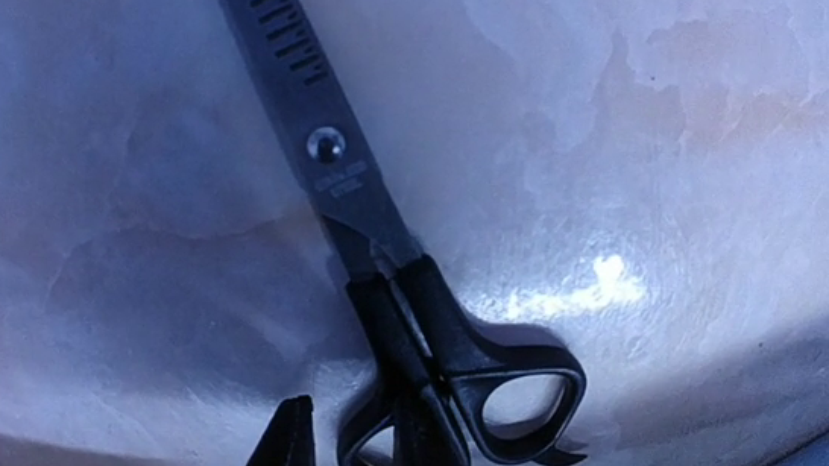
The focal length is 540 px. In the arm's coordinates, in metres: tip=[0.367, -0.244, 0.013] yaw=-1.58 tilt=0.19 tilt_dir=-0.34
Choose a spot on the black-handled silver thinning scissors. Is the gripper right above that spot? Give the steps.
Black-handled silver thinning scissors: pixel (433, 357)
Going straight down, the gripper lands at: (350, 398)
Gap right in the image ≈ 0.016 m
Gap up in the image ≈ 0.011 m
Image right, in the arm's axes = (cos(yaw), sin(yaw)) = (cos(-1.58), sin(-1.58)) = (-0.009, -1.000)
Image up, in the arm's axes = (-sin(yaw), cos(yaw)) = (1.000, -0.009)
Move = gap right · image right + gap up · image up = 0.016 · (-0.009, -1.000) + 0.011 · (1.000, -0.009) = (0.011, -0.016) m
New position = tip + move = (0.367, -0.244) + (0.011, -0.016) = (0.378, -0.260) m
Distance to move = √(0.011² + (-0.016)²) = 0.019 m
Lined up (within 0.02 m)? 0.019 < 0.02, so yes
